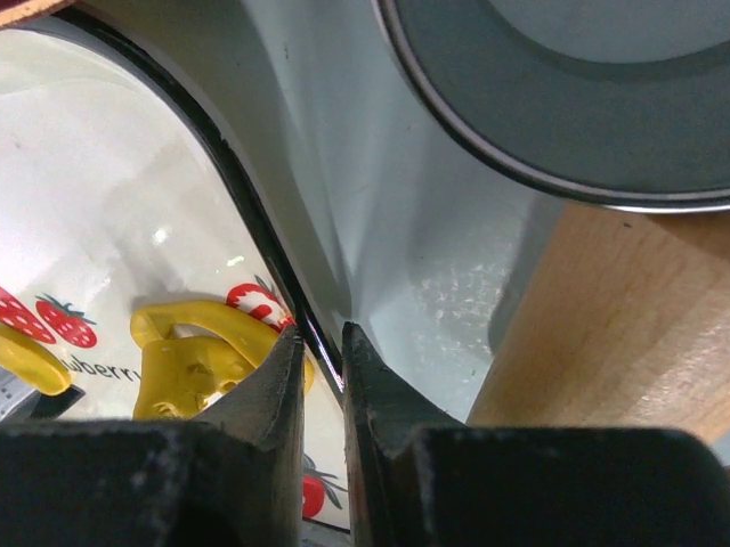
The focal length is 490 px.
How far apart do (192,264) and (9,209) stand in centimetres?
7.6

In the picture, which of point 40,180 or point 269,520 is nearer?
point 269,520

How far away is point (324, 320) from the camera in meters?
0.152

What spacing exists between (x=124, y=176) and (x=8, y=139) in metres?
0.041

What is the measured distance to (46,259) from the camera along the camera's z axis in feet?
0.594

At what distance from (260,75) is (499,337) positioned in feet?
0.296

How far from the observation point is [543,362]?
0.087m

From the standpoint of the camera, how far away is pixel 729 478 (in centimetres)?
3.4

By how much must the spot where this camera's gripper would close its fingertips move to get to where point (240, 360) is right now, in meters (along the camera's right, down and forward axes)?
(-0.031, 0.012, 0.018)

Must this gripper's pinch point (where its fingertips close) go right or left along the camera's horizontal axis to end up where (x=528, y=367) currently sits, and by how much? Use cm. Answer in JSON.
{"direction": "right", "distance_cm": 4.2}

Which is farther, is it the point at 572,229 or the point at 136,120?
the point at 136,120

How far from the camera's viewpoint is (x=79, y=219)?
15.5cm

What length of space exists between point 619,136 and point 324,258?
0.083m

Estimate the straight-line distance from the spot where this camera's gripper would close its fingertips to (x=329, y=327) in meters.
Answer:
0.005

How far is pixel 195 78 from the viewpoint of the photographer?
0.346 ft

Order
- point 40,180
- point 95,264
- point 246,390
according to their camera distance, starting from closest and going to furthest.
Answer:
point 246,390 → point 40,180 → point 95,264

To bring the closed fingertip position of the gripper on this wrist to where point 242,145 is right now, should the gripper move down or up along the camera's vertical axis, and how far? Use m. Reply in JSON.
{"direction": "up", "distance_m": 0.048}

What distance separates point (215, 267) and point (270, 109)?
0.060m

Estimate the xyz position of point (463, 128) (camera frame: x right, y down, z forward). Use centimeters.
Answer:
(1.1, -1.7, 5.8)

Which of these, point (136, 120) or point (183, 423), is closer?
point (183, 423)

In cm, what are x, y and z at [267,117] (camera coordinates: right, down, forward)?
(-2.2, -3.5, 10.8)

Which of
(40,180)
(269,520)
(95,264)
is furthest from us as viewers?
(95,264)

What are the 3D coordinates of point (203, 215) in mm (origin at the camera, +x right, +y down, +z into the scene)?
(-45, -16, 134)

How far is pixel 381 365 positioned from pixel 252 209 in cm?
5.1

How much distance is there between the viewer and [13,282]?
20.5 cm

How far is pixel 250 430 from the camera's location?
6.9cm

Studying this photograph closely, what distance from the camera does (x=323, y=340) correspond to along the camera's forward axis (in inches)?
5.95
